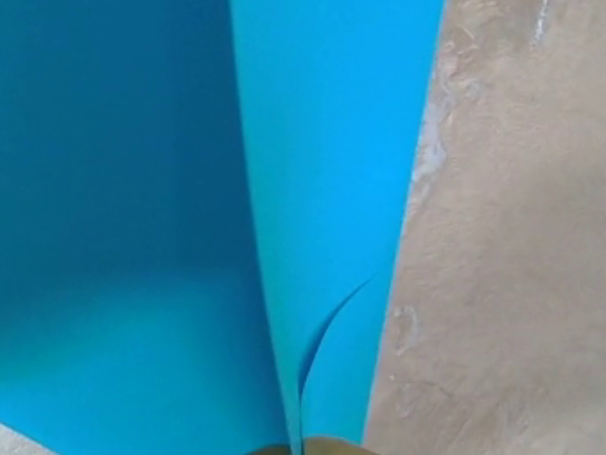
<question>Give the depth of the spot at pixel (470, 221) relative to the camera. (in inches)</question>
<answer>6.7 in from the camera.</answer>
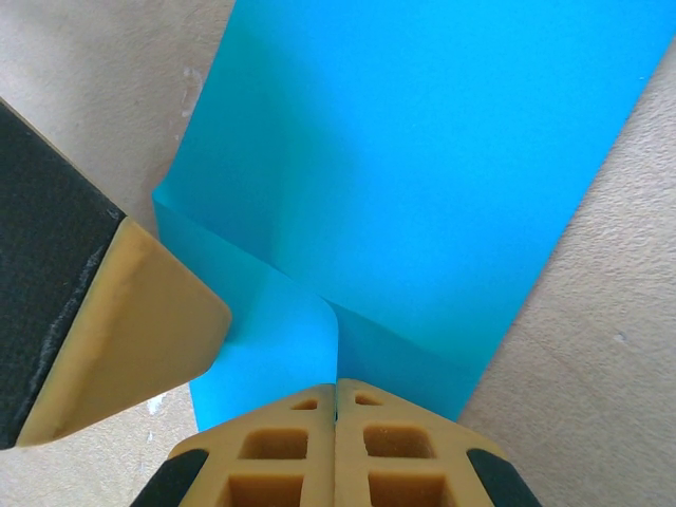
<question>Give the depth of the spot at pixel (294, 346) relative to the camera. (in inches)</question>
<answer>3.9 in from the camera.</answer>
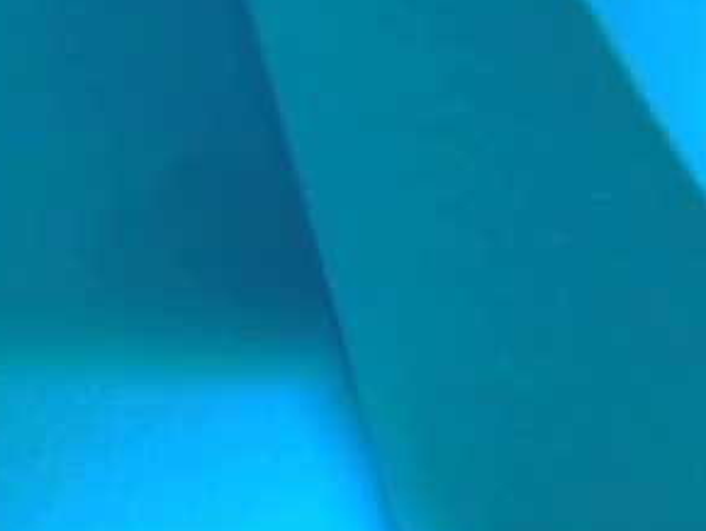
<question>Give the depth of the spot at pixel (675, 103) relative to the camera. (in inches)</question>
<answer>3.9 in from the camera.</answer>
